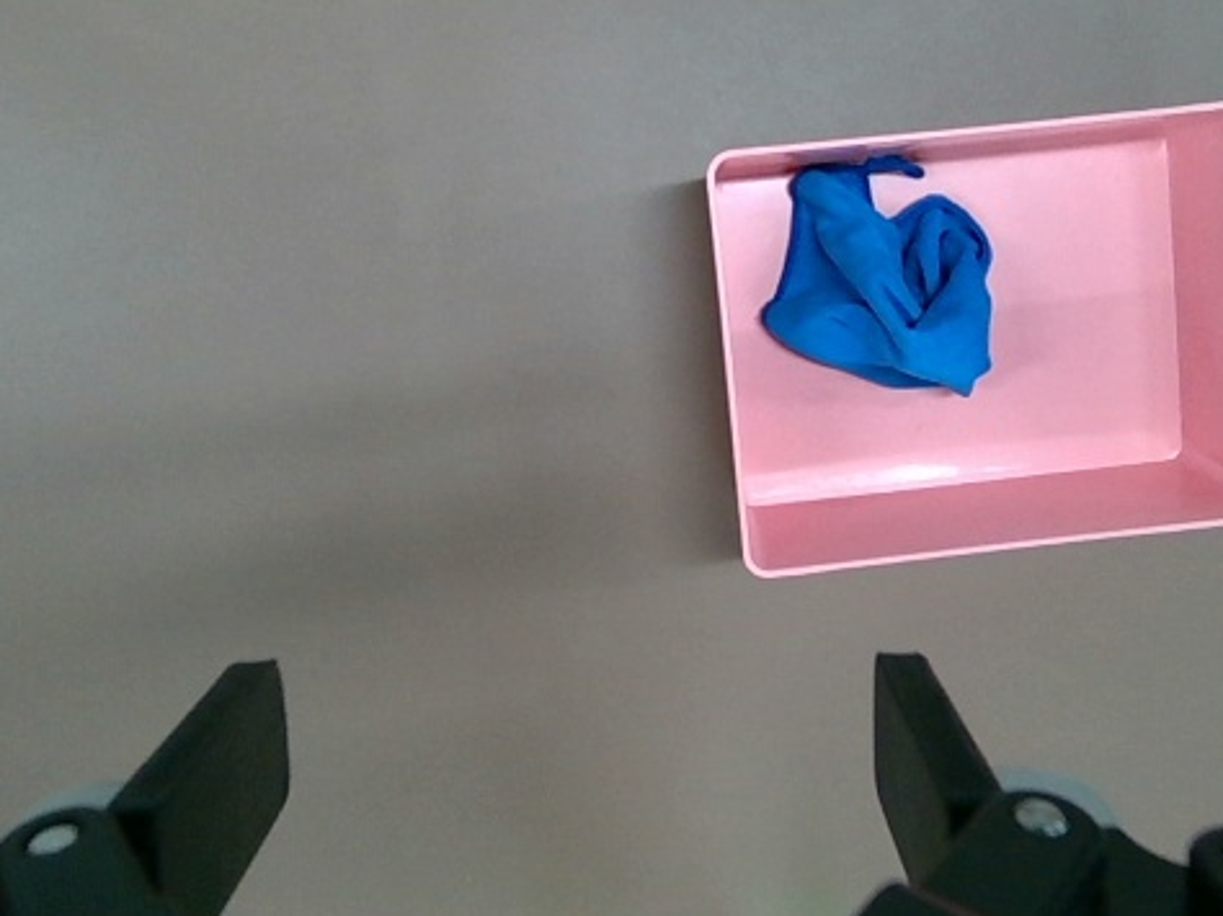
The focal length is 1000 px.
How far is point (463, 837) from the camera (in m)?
0.68
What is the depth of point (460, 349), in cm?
64.8
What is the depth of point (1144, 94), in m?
0.64
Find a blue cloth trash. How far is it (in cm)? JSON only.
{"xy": [883, 295], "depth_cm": 58.6}
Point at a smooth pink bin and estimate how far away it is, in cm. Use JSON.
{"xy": [1131, 411], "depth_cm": 66.3}
